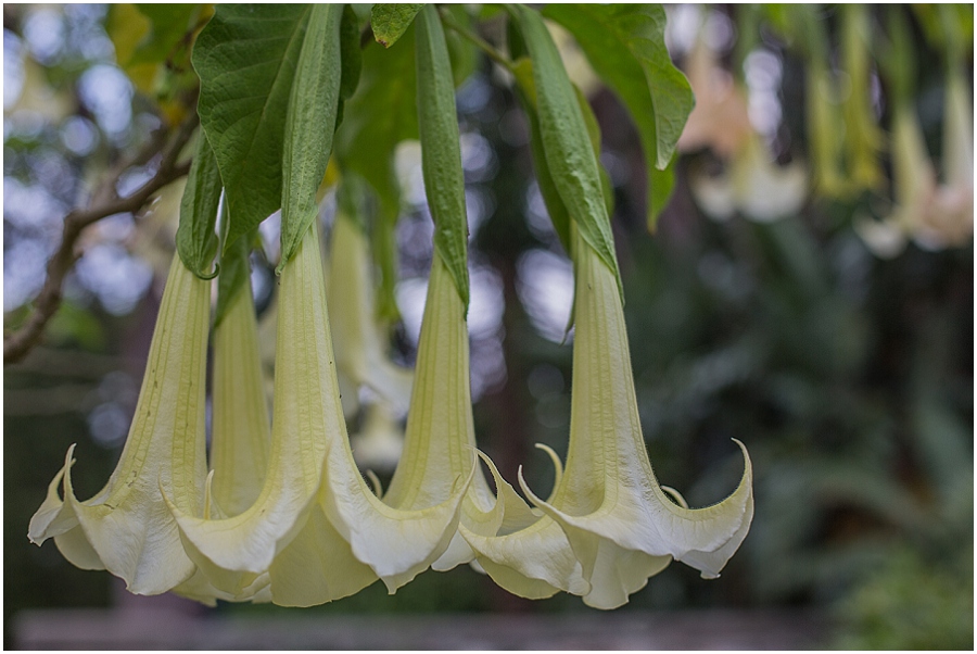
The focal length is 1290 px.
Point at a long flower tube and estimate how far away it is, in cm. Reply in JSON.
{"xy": [288, 460], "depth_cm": 64.6}
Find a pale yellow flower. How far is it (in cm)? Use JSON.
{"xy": [146, 461], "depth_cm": 68.2}
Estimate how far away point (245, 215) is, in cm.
70.4
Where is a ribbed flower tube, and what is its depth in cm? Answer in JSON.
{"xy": [621, 464], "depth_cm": 69.1}
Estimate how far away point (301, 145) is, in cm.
68.3
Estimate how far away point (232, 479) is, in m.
0.74
